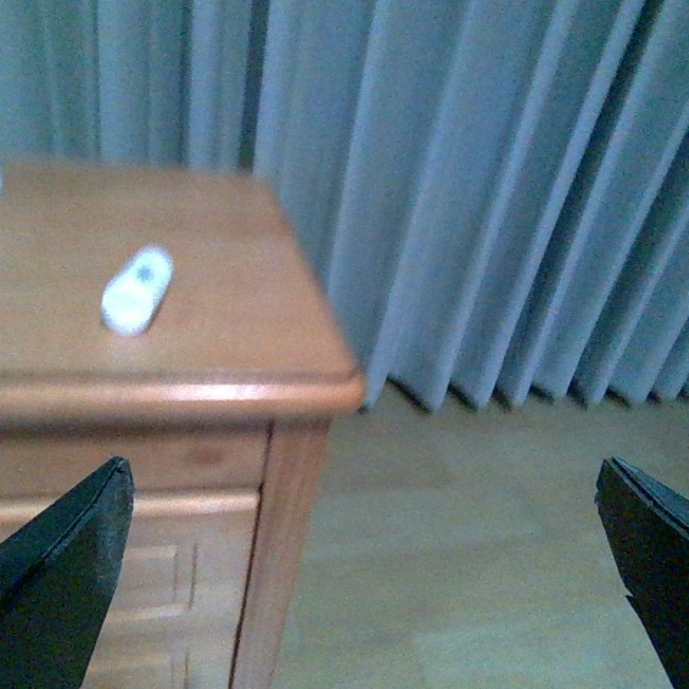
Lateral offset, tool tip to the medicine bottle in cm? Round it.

left 11

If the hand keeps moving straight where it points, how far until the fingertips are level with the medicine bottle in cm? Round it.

23

